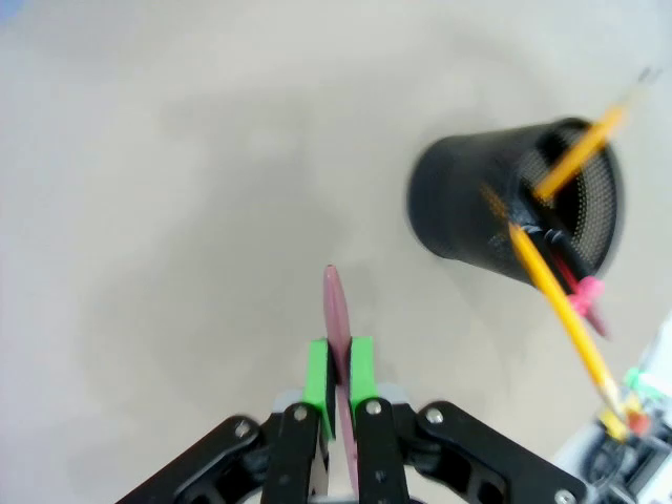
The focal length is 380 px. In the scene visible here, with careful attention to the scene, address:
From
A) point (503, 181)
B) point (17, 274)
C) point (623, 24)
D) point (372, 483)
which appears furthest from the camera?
point (623, 24)

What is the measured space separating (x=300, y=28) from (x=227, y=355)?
0.651 feet

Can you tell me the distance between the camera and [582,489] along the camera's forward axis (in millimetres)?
65

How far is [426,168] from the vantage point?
21.1cm

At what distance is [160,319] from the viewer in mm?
205

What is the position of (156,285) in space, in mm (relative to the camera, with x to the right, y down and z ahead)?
(-104, 15, 201)

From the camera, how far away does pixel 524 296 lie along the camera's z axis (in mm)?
270

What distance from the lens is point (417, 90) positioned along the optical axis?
0.709 ft

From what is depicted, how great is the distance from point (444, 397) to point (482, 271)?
0.10m

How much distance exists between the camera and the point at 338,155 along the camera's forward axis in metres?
0.21

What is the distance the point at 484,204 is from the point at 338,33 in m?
0.13

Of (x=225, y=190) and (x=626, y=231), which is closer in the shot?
(x=225, y=190)

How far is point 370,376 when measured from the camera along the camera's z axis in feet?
0.42

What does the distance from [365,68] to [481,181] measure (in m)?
0.10

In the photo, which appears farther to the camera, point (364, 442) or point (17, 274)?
point (17, 274)

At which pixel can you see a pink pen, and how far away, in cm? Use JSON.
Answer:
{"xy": [588, 299], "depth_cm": 13.2}

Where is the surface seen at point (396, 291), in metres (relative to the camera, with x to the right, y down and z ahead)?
(0.037, 0.021, 0.240)

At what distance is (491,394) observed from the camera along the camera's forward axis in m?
0.28
